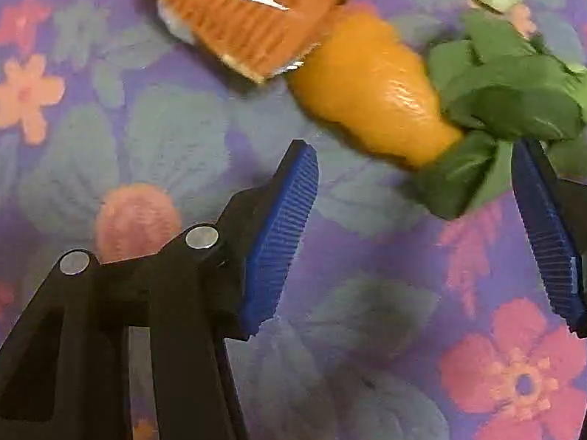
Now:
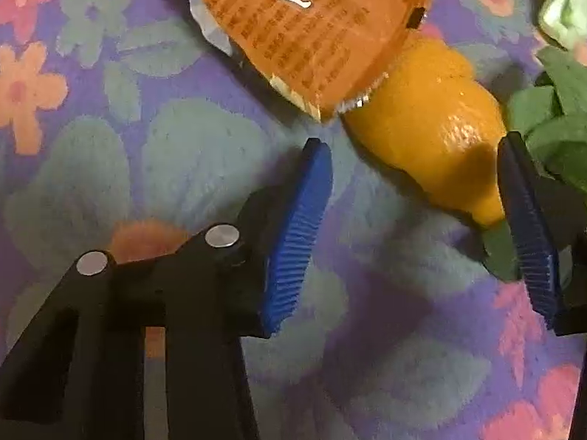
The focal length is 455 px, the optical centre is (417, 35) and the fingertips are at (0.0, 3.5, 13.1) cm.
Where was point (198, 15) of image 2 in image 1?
[166, 16]
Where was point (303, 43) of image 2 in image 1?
[246, 25]
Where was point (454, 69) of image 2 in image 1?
[378, 33]
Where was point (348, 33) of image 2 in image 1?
[284, 14]
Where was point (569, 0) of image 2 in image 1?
out of view
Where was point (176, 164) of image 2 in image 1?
[156, 137]
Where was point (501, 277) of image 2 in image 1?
[443, 216]
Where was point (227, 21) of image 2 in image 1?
[184, 14]
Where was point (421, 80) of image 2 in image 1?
[349, 45]
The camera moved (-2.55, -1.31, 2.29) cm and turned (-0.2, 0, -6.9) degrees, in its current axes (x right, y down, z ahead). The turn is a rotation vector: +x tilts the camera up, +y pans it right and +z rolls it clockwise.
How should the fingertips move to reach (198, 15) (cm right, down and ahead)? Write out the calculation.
In image 1: (166, 16)
Lens distortion: too large to triangulate
Estimated depth ≈ 12.6 cm
Right of the camera ≈ -6.6 cm
Down from the camera ≈ -0.6 cm
Offset = (right, down, depth) - fingertips = (-6.6, -0.6, 12.6) - (0.0, 3.5, 13.1) = (-6.6, -4.1, -0.5) cm
Between the fingers? no
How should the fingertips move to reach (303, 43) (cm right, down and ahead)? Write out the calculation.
In image 1: (246, 25)
Lens distortion: too large to triangulate
Estimated depth ≈ 12.5 cm
Right of the camera = (x - centre x) · depth / focal length = (303 - 417) · 12.5 / 455 = -3.1 cm
Down from the camera = (y - centre y) · depth / focal length = (43 - 35) · 12.5 / 455 = 0.2 cm
Offset = (right, down, depth) - fingertips = (-3.1, 0.2, 12.5) - (0.0, 3.5, 13.1) = (-3.1, -3.3, -0.6) cm
Between the fingers? no
